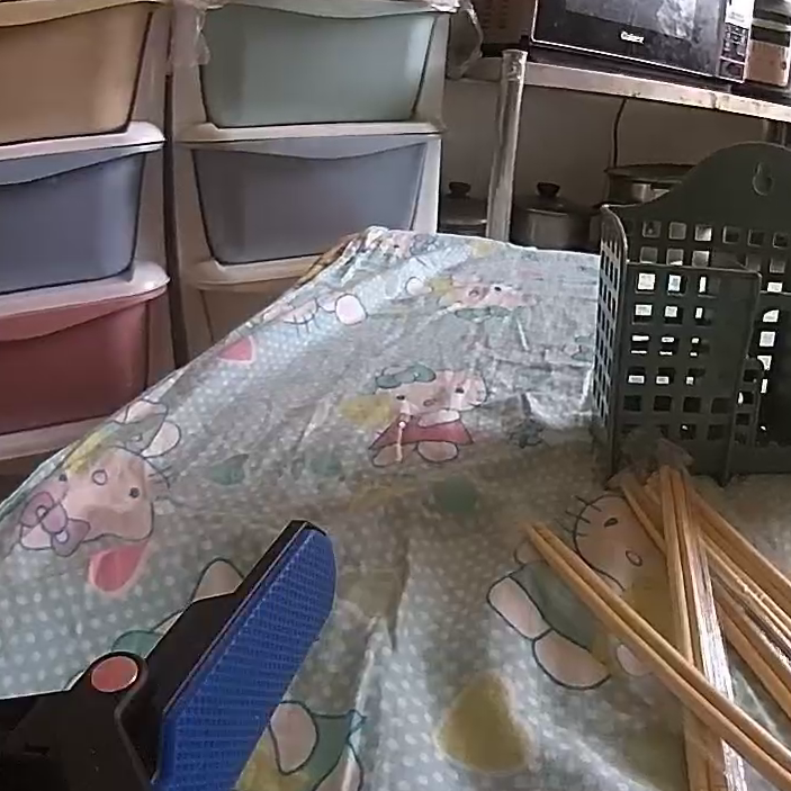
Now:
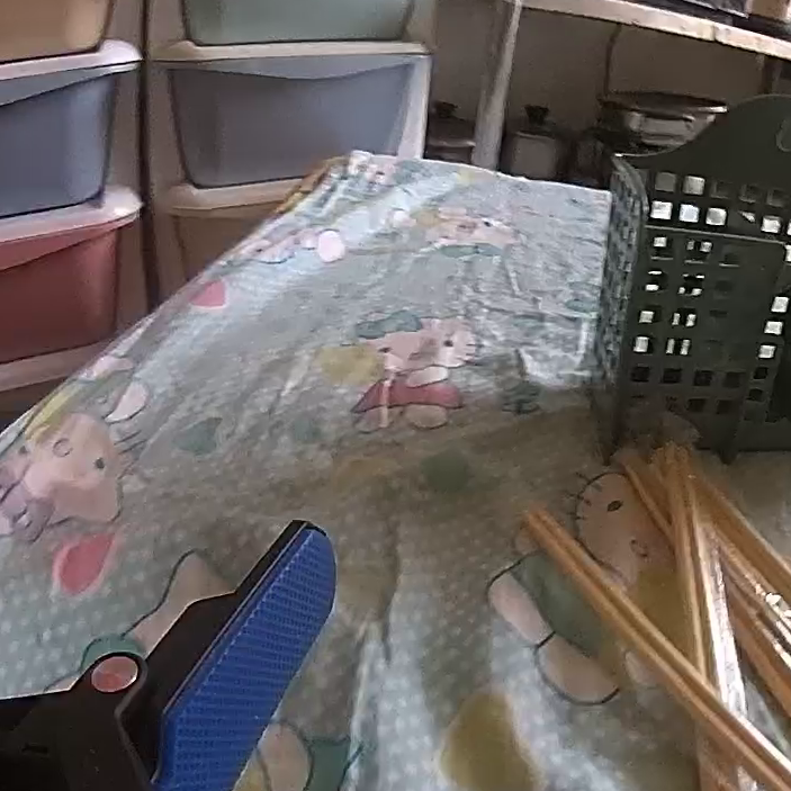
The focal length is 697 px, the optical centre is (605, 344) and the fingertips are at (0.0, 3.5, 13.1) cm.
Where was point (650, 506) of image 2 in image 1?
[644, 521]
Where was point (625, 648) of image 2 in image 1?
[617, 641]
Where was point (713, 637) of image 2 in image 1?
[701, 631]
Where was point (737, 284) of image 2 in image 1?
[718, 315]
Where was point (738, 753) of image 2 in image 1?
[726, 731]
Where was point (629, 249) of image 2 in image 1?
[616, 289]
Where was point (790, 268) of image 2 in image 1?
[767, 297]
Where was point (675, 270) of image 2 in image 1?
[660, 306]
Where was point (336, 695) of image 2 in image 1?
[345, 679]
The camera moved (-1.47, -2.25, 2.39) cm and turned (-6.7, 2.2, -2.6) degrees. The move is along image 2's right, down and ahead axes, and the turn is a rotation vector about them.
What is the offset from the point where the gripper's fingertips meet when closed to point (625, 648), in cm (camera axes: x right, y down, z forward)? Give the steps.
Match in image 1: (617, 641)
Lens distortion: large, but it has little effect on this depth
Without the rotation = (617, 641) rotated by (6.7, -2.2, 2.6) degrees = (579, 549)
Parallax in y = 549 - 648 = -99 px
Pixels from centre = 549 - 344 = 205 px
Depth = (focal length × move down - pixels from centre × move ahead) / parallax = (697 × (-2.25) - 205 × 2.39) / (-99) = (-1568.25 - 489.95) / (-99) = -2058.2 / (-99) = 20.8 cm
Right of the camera ≈ 0.6 cm
Down from the camera ≈ 9.7 cm
Offset = (right, down, depth) - fingertips = (0.6, 9.7, 20.8) - (0.0, 3.5, 13.1) = (0.6, 6.2, 7.7) cm
Between the fingers? no
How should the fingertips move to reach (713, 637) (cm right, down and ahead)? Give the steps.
Match in image 1: (701, 631)
Lens distortion: large, but it has little effect on this depth
Without the rotation = (701, 631) rotated by (6.7, -2.2, 2.6) degrees = (660, 542)
Parallax in y = 542 - 637 = -95 px
Pixels from centre = 542 - 344 = 198 px
Depth = (focal length × move down - pixels from centre × move ahead) / parallax = (697 × (-2.25) - 198 × 2.39) / (-95) = (-1568.25 - 473.22) / (-95) = -2041.47 / (-95) = 21.5 cm
Right of the camera ≈ 3.6 cm
Down from the camera ≈ 9.7 cm
Offset = (right, down, depth) - fingertips = (3.6, 9.7, 21.5) - (0.0, 3.5, 13.1) = (3.6, 6.2, 8.4) cm
Between the fingers? no
